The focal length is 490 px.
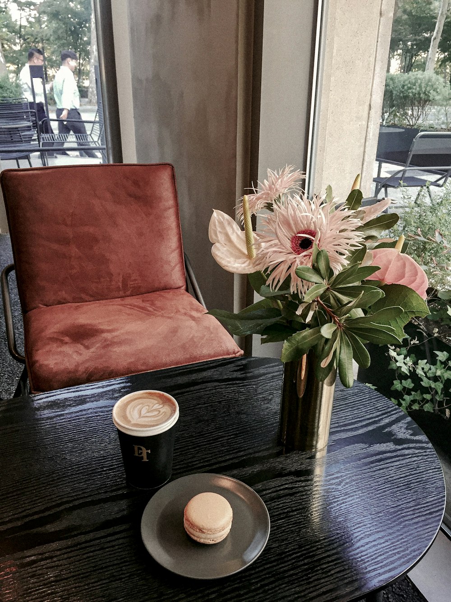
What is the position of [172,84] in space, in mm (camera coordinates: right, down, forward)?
(-259, -1068, 2406)

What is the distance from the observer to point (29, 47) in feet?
10.8

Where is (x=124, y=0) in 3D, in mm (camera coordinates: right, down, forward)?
(-616, -1824, 2965)

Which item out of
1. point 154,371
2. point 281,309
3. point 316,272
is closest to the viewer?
point 316,272

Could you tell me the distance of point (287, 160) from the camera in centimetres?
178

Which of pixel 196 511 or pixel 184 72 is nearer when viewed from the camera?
pixel 196 511

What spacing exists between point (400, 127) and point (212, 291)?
1.16 metres

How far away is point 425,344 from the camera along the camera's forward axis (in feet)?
4.59

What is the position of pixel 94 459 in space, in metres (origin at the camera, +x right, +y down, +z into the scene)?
(-0.22, 0.27, 0.83)

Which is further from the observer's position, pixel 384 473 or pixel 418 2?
pixel 418 2

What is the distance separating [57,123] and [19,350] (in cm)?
194

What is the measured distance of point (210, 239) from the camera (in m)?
0.72

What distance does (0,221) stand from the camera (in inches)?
153

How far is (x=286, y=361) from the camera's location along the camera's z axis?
654mm

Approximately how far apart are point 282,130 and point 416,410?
1.04 meters

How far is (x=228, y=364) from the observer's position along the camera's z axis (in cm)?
113

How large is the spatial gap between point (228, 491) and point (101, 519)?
0.19 m

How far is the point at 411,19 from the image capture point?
4.17ft

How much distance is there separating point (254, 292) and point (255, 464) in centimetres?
117

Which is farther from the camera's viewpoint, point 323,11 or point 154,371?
point 323,11

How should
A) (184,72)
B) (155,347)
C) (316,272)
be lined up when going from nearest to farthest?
1. (316,272)
2. (155,347)
3. (184,72)

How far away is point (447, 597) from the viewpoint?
1.17m

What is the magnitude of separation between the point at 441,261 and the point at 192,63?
4.77ft
